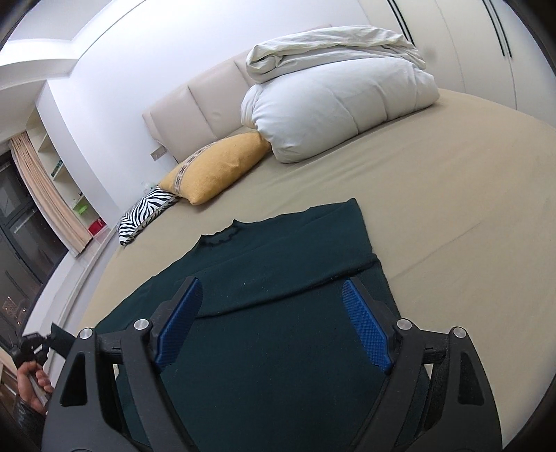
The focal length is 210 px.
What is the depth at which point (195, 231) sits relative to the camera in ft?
1.761

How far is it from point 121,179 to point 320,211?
2.088 metres

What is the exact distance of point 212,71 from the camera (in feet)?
4.292

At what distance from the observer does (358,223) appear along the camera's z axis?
0.313m

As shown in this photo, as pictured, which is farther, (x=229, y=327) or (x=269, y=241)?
(x=269, y=241)

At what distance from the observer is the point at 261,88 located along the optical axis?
53.7 cm

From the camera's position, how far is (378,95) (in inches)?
17.01

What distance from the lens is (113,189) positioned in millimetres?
1554

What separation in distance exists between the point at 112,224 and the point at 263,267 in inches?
81.73

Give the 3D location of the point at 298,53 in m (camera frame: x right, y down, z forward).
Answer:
(0.056, -0.457, 0.430)

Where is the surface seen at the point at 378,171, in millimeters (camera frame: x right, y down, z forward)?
(204, -110, 390)

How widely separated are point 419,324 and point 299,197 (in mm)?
335

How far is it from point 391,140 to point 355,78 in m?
0.183

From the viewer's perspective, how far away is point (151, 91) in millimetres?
1358

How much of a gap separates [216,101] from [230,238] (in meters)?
1.469

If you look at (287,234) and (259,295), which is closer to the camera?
(259,295)

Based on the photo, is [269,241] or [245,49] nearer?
[269,241]

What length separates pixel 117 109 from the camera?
135.8cm

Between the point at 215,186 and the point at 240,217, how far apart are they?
0.648 ft

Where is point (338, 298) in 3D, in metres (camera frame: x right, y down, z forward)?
(0.071, 0.085, 0.235)

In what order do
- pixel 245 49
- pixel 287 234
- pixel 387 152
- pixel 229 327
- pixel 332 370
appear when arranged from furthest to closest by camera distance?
pixel 245 49
pixel 387 152
pixel 287 234
pixel 229 327
pixel 332 370

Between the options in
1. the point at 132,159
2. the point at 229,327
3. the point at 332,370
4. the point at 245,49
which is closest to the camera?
the point at 332,370

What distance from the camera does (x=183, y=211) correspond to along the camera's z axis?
68.6 cm
